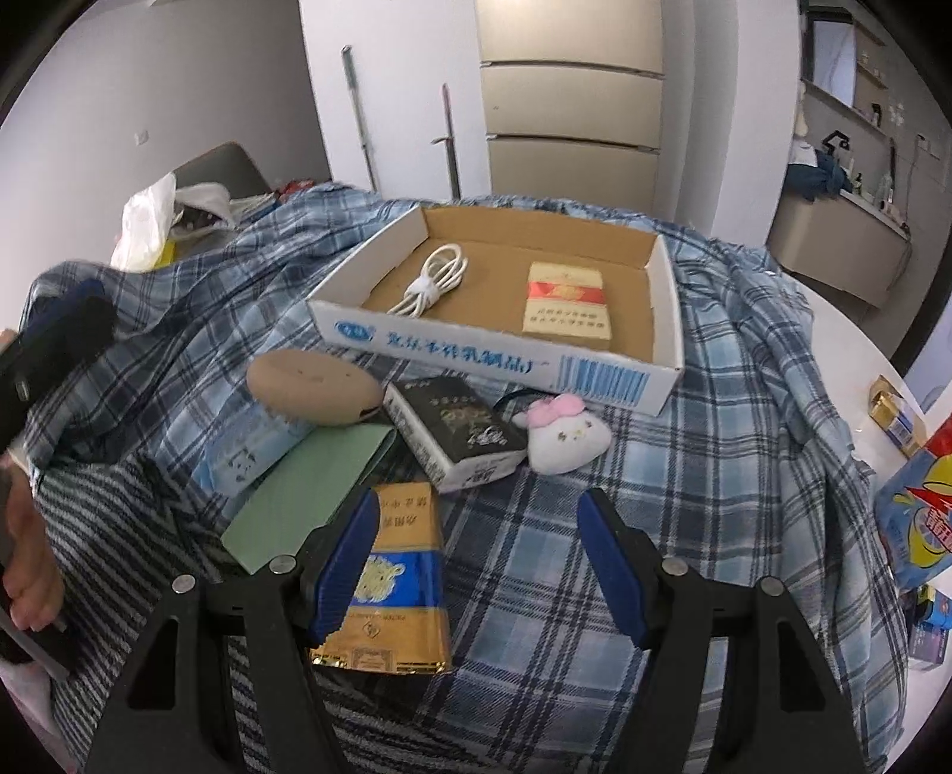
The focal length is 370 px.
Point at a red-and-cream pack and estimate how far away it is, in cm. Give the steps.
Location: (566, 304)
Opposite edges: (526, 301), (608, 310)
Apparent size = sqrt((608 - 526)^2 + (310 - 301)^2) = 82 px
Physical size ≈ 5.6 cm
Distance from the camera = focal length * physical size / apparent size = 370 * 5.6 / 82 = 25.3 cm
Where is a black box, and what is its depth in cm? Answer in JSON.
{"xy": [459, 429], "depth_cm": 16.5}
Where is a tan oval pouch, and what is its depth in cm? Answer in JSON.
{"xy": [313, 387], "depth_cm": 16.9}
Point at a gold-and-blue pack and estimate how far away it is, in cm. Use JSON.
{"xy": [399, 596], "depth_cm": 12.7}
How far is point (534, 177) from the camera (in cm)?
96.8
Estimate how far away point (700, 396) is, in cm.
20.6
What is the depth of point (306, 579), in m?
0.068
